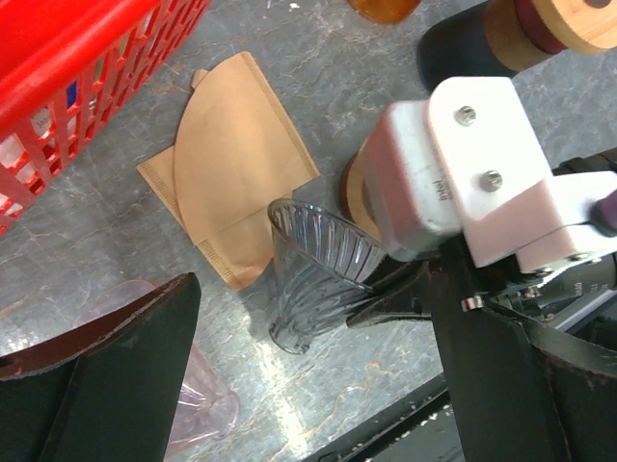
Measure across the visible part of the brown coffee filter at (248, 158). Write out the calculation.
Actual span ≈ 12.0 cm
Edge pixels: (173, 216), (293, 124)
Span in pixels = √((293 - 173)² + (216 - 124)²) = 151 px
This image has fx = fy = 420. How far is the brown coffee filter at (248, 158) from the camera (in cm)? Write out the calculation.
Depth = focal length · actual span / span in pixels = 420 · 12.0 / 151 = 33.4 cm
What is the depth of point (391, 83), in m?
0.391
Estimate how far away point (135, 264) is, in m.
0.278
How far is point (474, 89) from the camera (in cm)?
11.7
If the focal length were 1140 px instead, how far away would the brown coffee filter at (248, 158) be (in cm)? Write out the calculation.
Depth = focal length · actual span / span in pixels = 1140 · 12.0 / 151 = 90.6 cm
